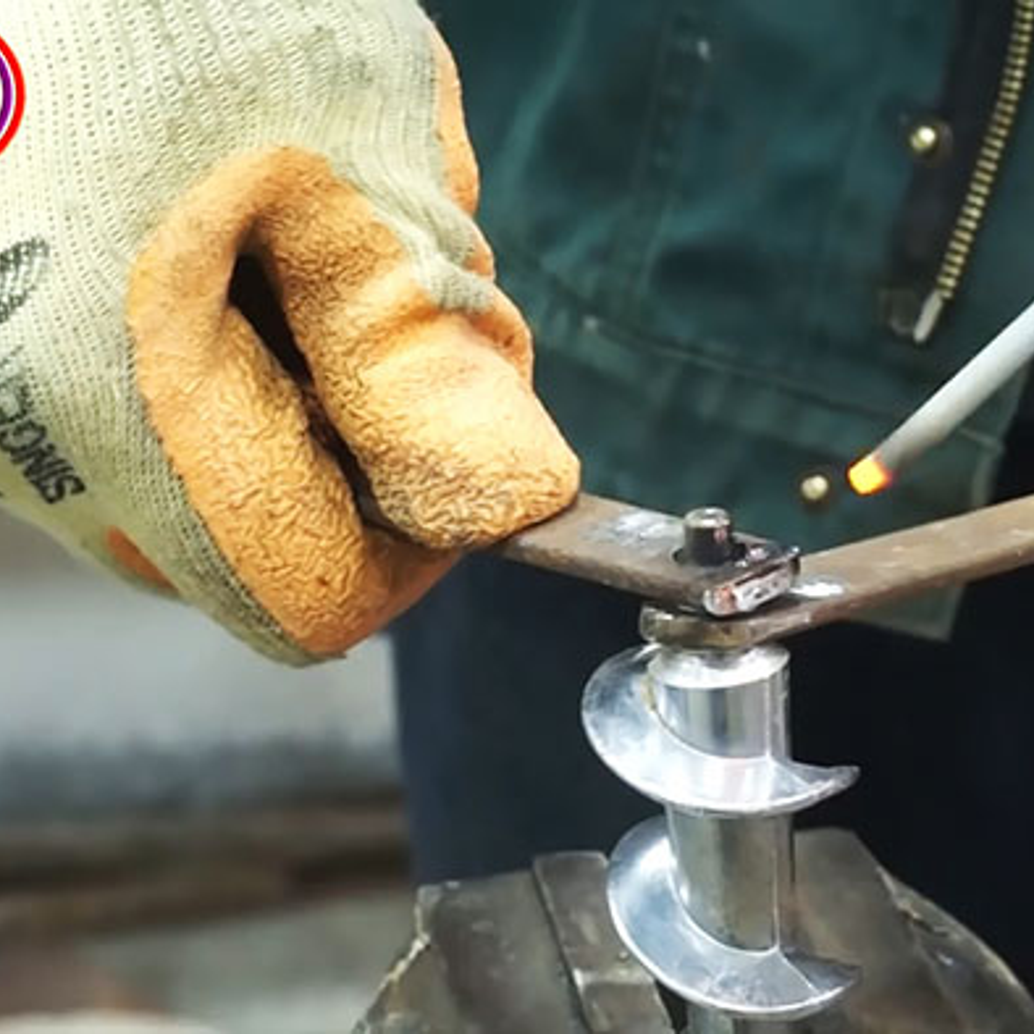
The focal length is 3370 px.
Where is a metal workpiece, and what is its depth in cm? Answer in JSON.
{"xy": [712, 830], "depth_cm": 60.8}
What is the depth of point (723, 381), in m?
0.77
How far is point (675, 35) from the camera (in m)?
0.75
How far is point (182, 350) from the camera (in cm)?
61.5
